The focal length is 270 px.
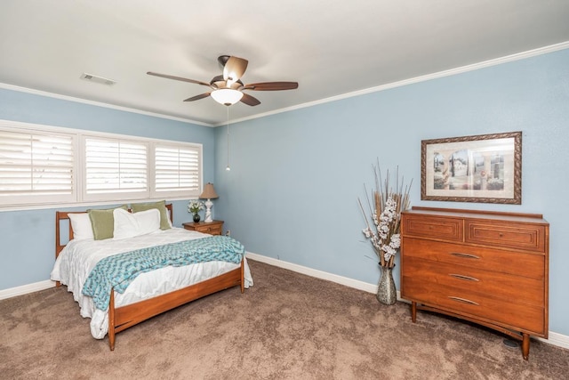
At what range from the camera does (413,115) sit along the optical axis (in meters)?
3.13

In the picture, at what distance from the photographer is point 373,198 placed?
3457 millimetres

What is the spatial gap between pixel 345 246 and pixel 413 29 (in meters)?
2.56

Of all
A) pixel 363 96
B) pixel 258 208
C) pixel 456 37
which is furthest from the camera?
pixel 258 208

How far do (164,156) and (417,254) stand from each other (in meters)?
4.24

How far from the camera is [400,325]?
270 centimetres

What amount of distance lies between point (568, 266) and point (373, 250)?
5.63ft

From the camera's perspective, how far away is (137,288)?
2545 mm

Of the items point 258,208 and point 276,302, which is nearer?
point 276,302

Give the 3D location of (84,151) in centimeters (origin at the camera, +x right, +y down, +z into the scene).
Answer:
(-285, -54, 390)

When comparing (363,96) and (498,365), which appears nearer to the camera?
(498,365)

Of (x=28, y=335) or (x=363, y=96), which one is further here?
(x=363, y=96)

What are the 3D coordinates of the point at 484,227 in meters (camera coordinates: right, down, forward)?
(1.71, 0.32, 2.34)

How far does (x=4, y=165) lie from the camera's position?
3291 millimetres

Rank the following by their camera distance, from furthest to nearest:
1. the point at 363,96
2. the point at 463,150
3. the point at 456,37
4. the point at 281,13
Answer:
the point at 363,96 > the point at 463,150 > the point at 456,37 > the point at 281,13

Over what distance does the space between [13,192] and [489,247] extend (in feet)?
17.0

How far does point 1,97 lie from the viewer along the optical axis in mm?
3250

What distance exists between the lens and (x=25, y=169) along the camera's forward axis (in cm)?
344

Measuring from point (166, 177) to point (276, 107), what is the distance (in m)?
2.32

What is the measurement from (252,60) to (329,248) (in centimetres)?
259

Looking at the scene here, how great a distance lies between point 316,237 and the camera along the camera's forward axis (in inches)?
158

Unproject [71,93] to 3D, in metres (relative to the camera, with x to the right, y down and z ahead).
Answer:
(-2.80, -1.26, 3.60)

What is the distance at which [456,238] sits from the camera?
2.46 metres
